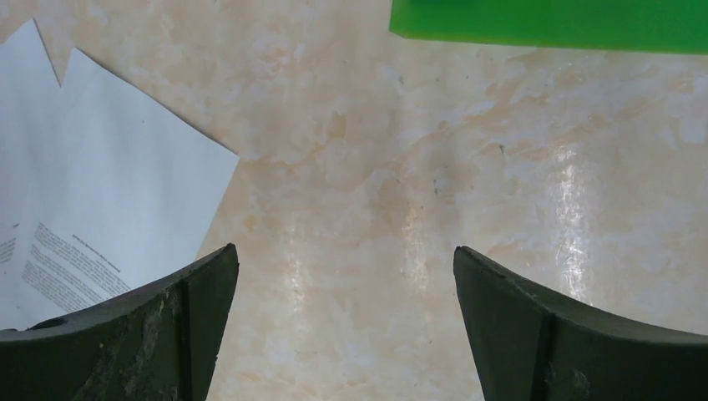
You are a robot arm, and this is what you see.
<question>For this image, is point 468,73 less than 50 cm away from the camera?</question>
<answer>yes</answer>
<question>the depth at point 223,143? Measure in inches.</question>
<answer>about 12.1 in</answer>
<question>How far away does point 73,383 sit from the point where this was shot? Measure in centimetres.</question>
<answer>about 6.1 cm</answer>
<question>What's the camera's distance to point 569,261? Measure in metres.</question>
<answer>about 0.238 m</answer>
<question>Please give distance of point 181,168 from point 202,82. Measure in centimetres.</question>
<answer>about 7.8 cm</answer>
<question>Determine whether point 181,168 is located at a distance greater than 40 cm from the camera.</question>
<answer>no</answer>
